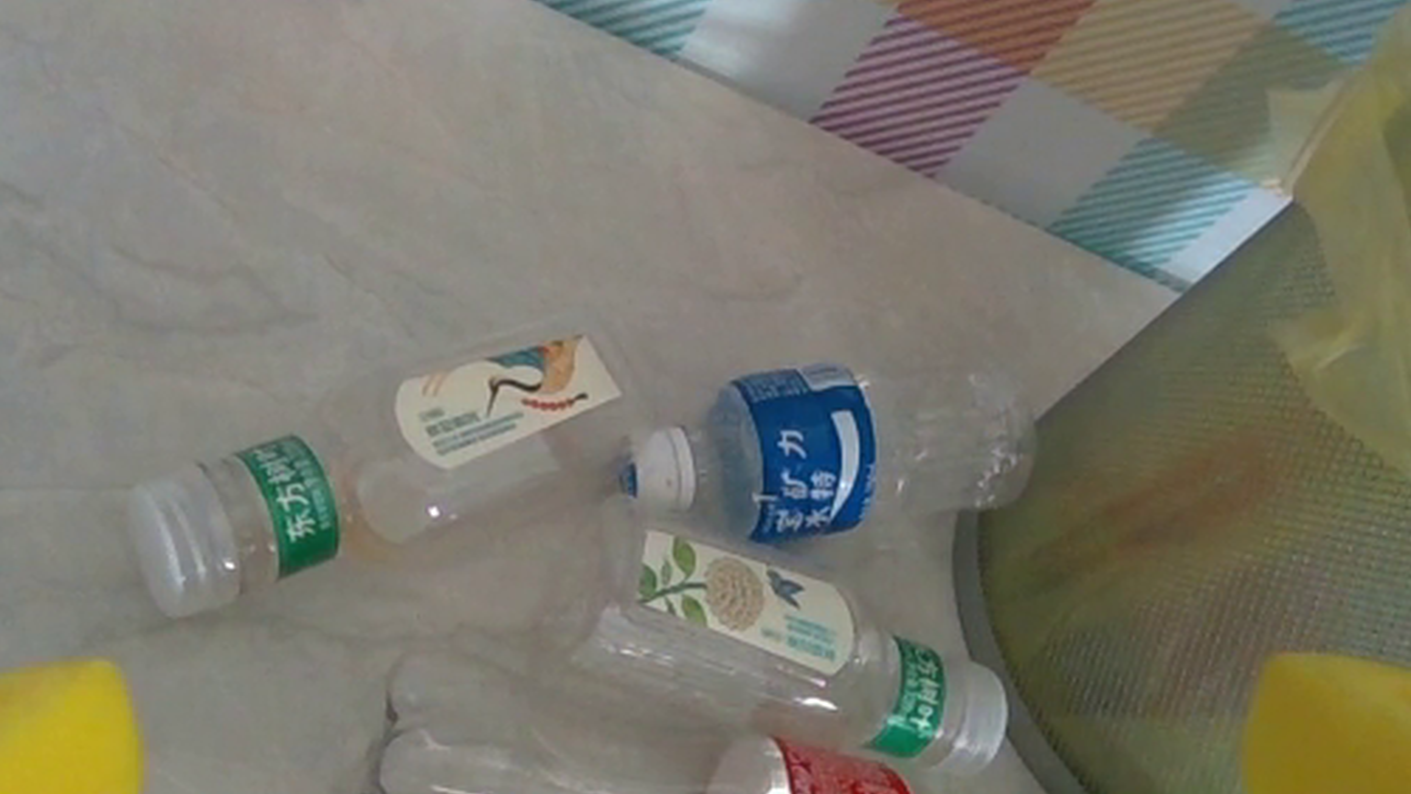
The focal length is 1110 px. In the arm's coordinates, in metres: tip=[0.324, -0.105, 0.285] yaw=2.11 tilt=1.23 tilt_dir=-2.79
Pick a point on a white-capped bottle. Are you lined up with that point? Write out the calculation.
White-capped bottle: pixel (798, 451)
Going straight down, the gripper lands: below the picture
Error right in the picture ~ 0.152 m
Error up in the picture ~ 0.190 m
Picture right, in the arm's axes = (cos(yaw), sin(yaw)) = (cos(2.11), sin(2.11)) = (-0.513, 0.858)
Picture up, in the arm's axes = (-sin(yaw), cos(yaw)) = (-0.858, -0.513)
Move = error right * picture right + error up * picture up = 0.152 * (-0.513, 0.858) + 0.190 * (-0.858, -0.513) = (-0.241, 0.033) m
New position = tip + move = (0.324, -0.105) + (-0.241, 0.033) = (0.083, -0.072) m
Length of the move = sqrt((-0.241)**2 + 0.033**2) = 0.243 m
Lined up (within 0.02 m)? 0.243 >= 0.02, so no
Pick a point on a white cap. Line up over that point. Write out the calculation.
White cap: pixel (184, 547)
Going straight down, the gripper lands: below the picture
Error right in the picture ~ -0.037 m
Error up in the picture ~ 0.111 m
Picture right, in the arm's axes = (cos(yaw), sin(yaw)) = (cos(2.11), sin(2.11)) = (-0.513, 0.858)
Picture up, in the arm's axes = (-sin(yaw), cos(yaw)) = (-0.858, -0.513)
Move = error right * picture right + error up * picture up = -0.037 * (-0.513, 0.858) + 0.111 * (-0.858, -0.513) = (-0.076, -0.089) m
New position = tip + move = (0.324, -0.105) + (-0.076, -0.089) = (0.248, -0.194) m
Length of the move = sqrt((-0.076)**2 + (-0.089)**2) = 0.117 m
Lined up before the move (within 0.02 m)? 0.117 >= 0.02, so no
